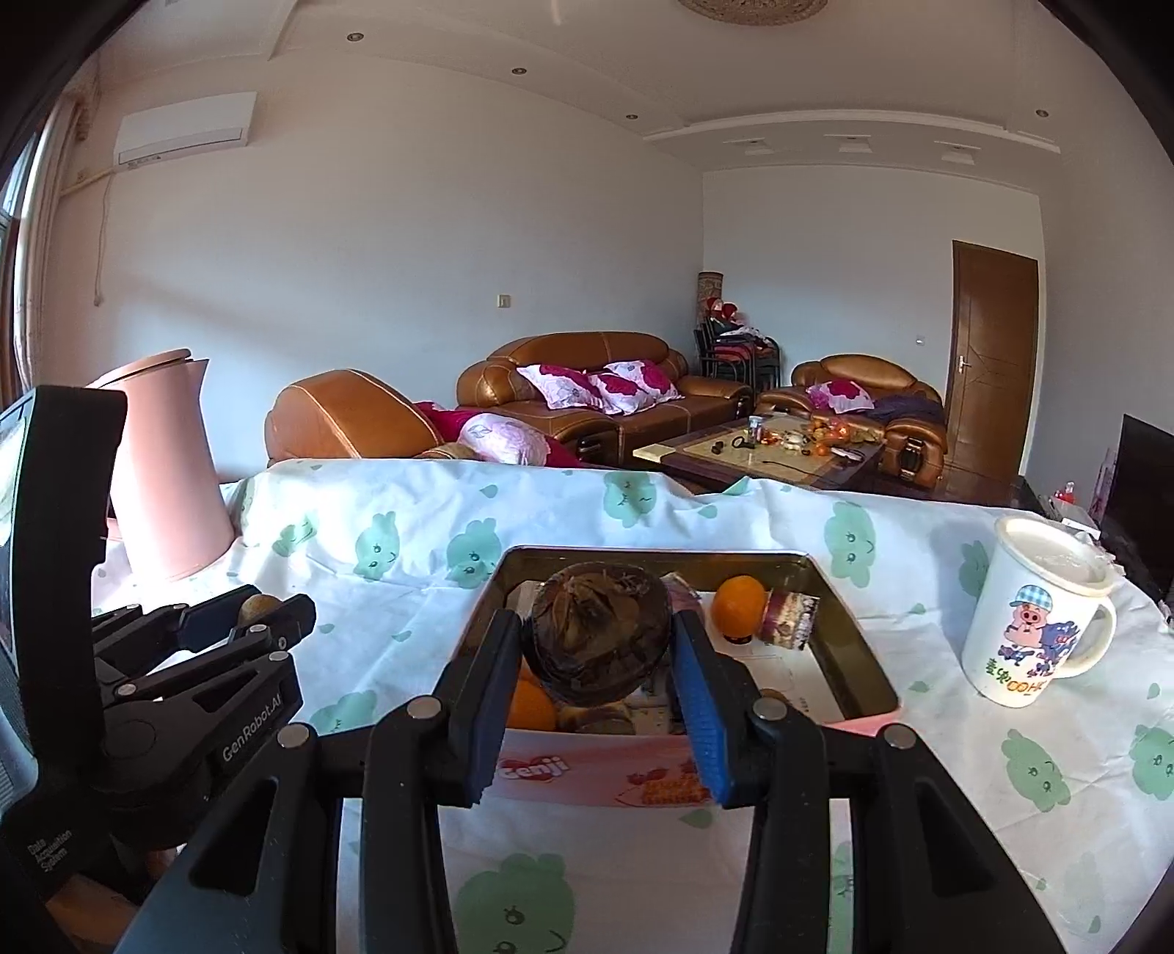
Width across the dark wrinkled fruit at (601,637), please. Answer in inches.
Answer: Around 1.4 inches across.
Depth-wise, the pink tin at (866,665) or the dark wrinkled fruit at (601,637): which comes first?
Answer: The dark wrinkled fruit.
